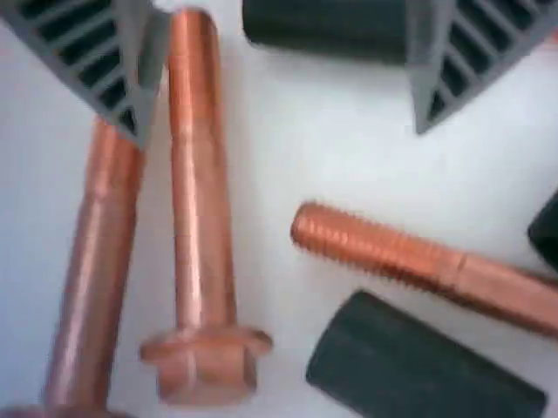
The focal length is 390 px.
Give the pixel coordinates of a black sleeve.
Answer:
(322, 27)

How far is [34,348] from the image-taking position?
197 mm

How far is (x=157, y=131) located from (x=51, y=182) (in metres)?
0.054

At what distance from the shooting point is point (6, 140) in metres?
0.169

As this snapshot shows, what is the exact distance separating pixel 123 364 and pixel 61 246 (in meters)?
0.065

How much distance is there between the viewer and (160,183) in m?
0.171

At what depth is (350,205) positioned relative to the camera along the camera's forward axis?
17.0 centimetres

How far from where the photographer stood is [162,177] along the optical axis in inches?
6.69

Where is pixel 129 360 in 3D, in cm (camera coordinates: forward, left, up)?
(19.4, 7.3, -7.4)

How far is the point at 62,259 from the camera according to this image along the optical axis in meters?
0.183

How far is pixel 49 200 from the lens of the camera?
0.578ft

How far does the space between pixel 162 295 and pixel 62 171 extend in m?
0.071

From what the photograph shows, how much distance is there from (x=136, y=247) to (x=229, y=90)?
82 mm

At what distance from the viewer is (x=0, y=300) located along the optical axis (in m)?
0.190

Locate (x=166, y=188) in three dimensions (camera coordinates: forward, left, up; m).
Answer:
(0.171, 0.049, 0.009)
